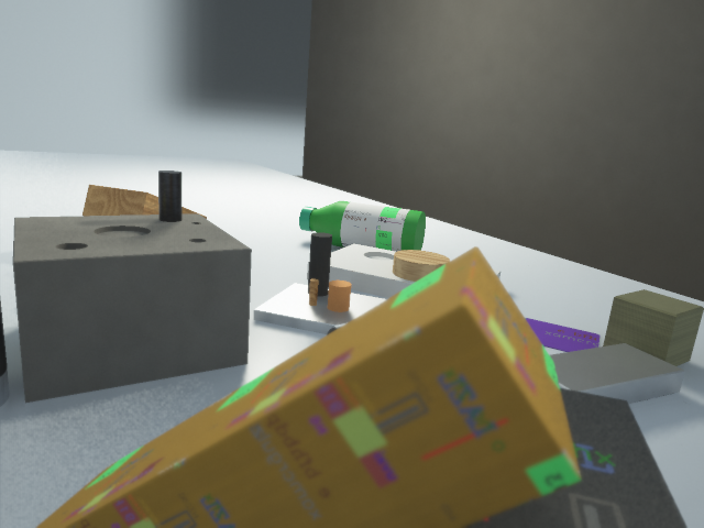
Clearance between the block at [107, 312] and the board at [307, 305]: 1.1in
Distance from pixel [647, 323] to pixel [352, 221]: 12.9in
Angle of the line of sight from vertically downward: 75°
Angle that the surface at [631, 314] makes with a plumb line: 0°
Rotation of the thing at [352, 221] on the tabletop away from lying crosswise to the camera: 20°
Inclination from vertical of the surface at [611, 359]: 90°
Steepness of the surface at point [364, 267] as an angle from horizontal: 1°
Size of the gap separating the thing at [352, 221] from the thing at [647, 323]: 9.4in
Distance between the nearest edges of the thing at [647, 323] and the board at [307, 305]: 6.5in
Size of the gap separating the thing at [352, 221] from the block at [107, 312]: 9.2in
